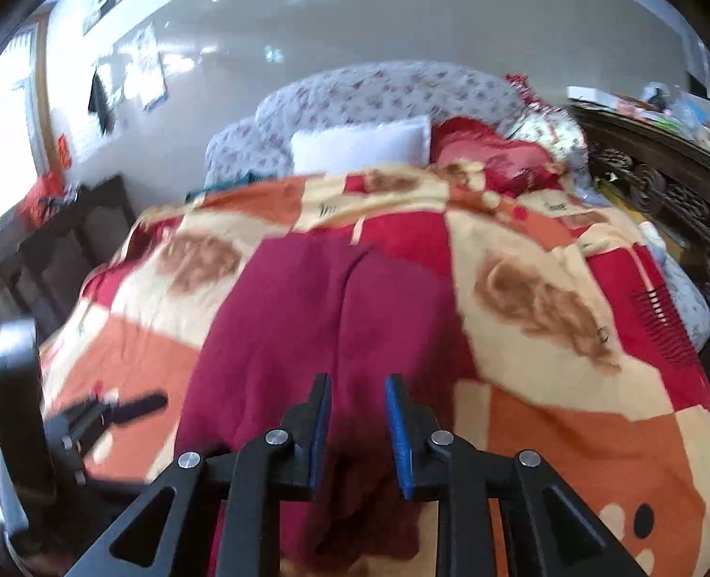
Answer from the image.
I'm trying to tell which is farther from the camera, the spot at x=217, y=161 or the spot at x=501, y=138. Answer: the spot at x=217, y=161
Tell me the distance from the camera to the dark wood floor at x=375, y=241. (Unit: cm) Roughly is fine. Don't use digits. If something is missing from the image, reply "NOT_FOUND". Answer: NOT_FOUND
Give me the direct distance from the spot at x=275, y=489 to the spot at x=435, y=260. (Unit: cm) Roughly is fine. Don't use digits. Answer: thirty-one centimetres
Give the pixel coordinates of any garment. If something is missing from the image, reply "NOT_FOUND". Answer: x=324, y=320
